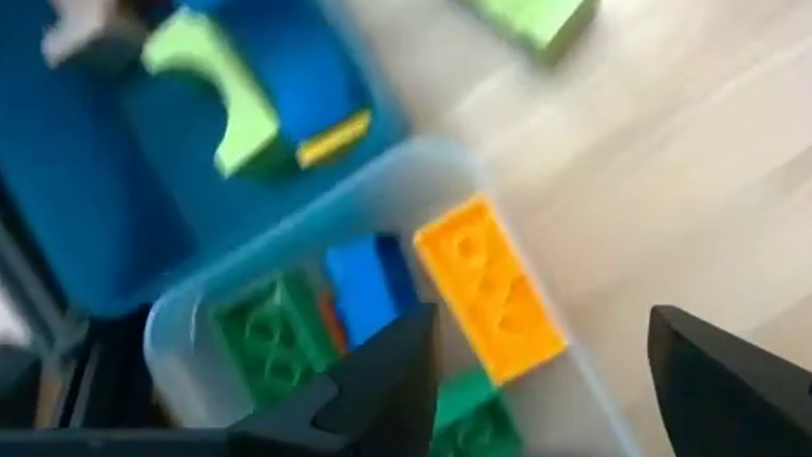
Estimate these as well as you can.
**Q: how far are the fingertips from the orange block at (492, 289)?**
approx. 94 mm

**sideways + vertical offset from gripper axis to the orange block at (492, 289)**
left 6 mm and down 34 mm

